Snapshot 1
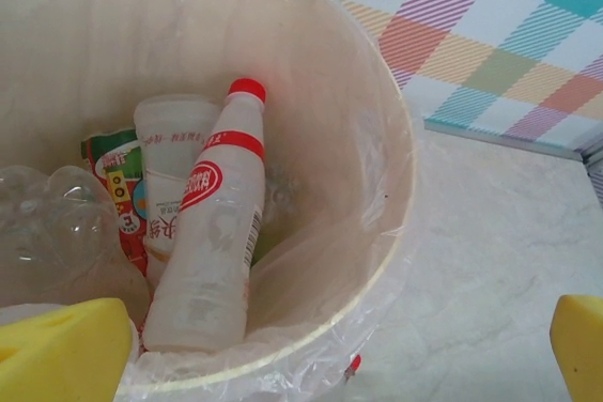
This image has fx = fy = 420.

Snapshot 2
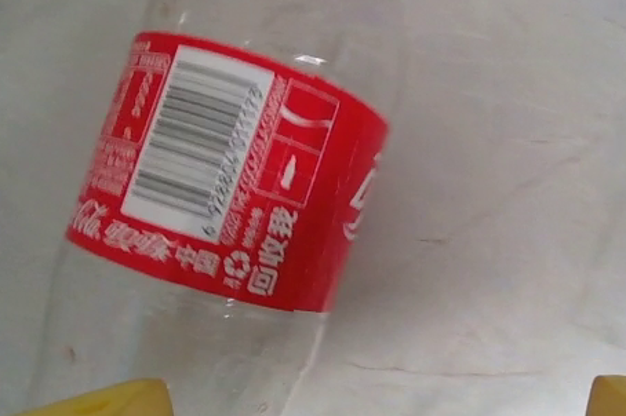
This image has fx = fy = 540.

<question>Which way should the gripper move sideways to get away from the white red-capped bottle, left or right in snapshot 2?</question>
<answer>Right</answer>
